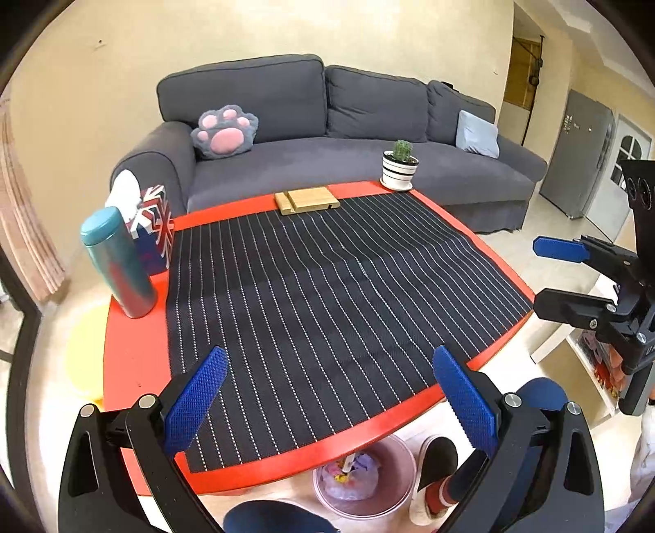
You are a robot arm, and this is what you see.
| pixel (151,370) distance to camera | 24.2 centimeters |
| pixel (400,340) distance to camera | 30.8 centimeters |
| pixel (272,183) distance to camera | 71.2 centimeters |
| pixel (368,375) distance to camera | 27.1 centimeters |
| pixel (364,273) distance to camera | 38.9 centimeters |
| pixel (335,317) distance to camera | 32.9 centimeters |
